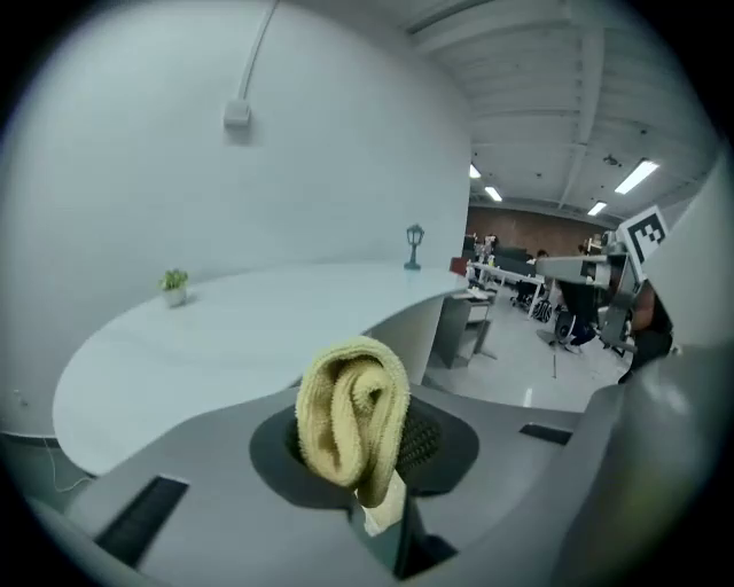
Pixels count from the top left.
[request] The spot at (509, 265) and the spot at (231, 368): distance? Measure in metres.
[reply] roughly 3.81 metres
[request] Need the camera-distance difference: the spot at (479, 226) minus the spot at (293, 181). Measure in metres.
[reply] roughly 4.04 metres
[request] Is the camera closer to the spot at (517, 265) than to the spot at (231, 368)?
[reply] no
[request] Which has more distance from the camera: the spot at (455, 265) or the spot at (509, 265)?
[reply] the spot at (509, 265)
[request] Estimate the true distance between the spot at (517, 265) and the spot at (479, 226). Measure in metres.
[reply] roughly 2.78 metres
[request] How far into the scene is the spot at (303, 177), counting from the camera? Measure in metres.
[reply] roughly 0.57 metres
